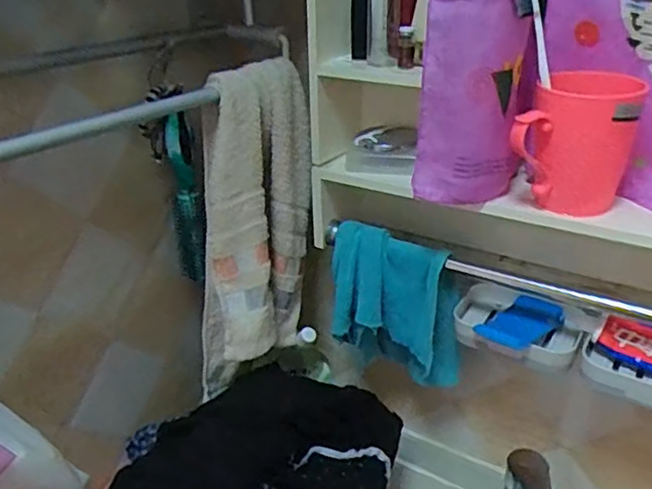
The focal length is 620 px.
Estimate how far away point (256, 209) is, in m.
0.646
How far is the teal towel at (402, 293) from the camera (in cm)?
70.1
